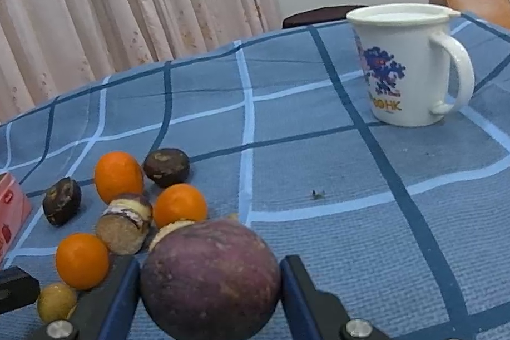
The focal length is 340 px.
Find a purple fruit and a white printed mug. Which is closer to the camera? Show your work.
Purple fruit: at (212, 280), depth ≈ 9.9 cm
White printed mug: at (406, 47), depth ≈ 21.4 cm
Comparison: 9.9 < 21.4
Closer: purple fruit
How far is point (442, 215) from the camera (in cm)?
16.3
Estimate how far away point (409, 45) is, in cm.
21.2
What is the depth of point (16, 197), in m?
0.31
